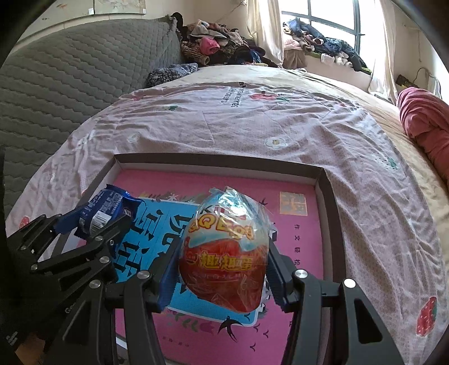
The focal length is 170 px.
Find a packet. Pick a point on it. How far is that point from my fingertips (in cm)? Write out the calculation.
Where the fingertips would meet: pixel (224, 243), depth ~ 12.9 cm
Packet: pixel (223, 255), depth ~ 8.0 cm
Ahead = object depth - fingertip depth = 8.0 - 12.9 = -4.9 cm
Right of the fingertips ~ -0.1 cm
Down from the fingertips ~ -0.8 cm
Distance = sqrt(ahead**2 + right**2 + down**2) = sqrt((-4.9)**2 + (-0.1)**2 + (-0.8)**2) = 5.0 cm
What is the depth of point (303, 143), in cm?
24.5
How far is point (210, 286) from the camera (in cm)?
7.9
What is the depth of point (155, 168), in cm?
23.4
